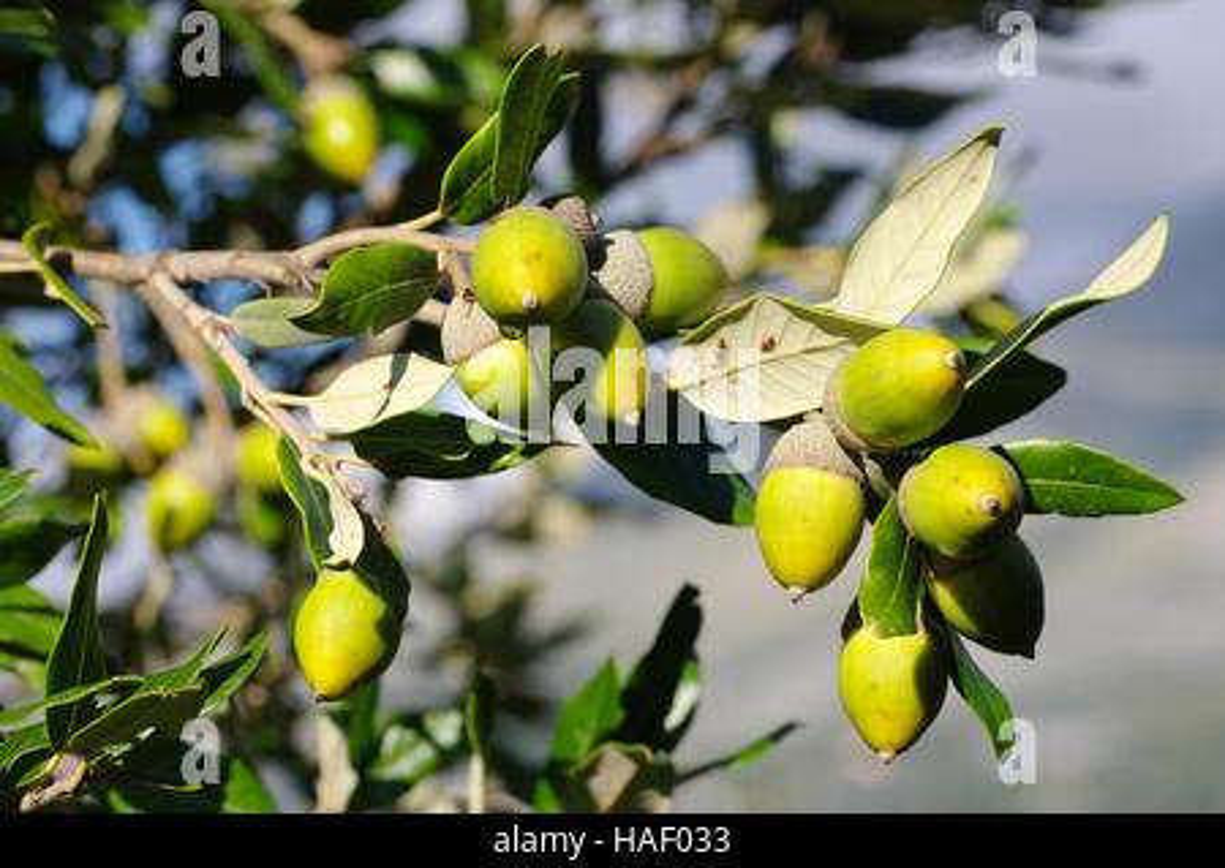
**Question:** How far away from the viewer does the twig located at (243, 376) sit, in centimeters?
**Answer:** 27.0 centimeters

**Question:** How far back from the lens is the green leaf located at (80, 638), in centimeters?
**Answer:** 26.1 centimeters

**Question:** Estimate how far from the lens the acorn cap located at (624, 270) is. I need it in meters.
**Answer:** 0.260 meters

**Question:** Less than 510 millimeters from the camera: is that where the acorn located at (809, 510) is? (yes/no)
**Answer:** yes

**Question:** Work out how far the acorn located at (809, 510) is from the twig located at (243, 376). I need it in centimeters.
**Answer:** 8.5 centimeters

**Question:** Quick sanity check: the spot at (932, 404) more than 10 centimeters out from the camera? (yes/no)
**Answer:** yes

